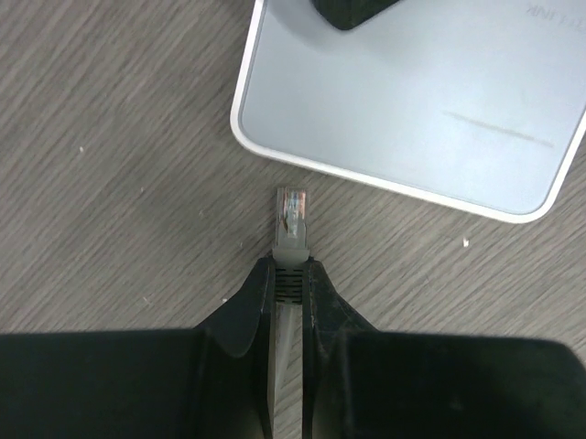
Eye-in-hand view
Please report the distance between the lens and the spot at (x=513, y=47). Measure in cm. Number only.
11.0

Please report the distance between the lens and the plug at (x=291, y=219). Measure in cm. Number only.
14.7

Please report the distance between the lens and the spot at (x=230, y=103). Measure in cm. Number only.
13.8

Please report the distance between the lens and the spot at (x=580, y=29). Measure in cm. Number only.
10.9

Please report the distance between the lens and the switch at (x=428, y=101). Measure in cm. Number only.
11.5

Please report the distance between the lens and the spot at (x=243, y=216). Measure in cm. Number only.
14.8

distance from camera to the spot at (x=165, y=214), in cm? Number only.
14.9

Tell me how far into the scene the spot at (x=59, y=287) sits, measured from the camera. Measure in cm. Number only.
15.8

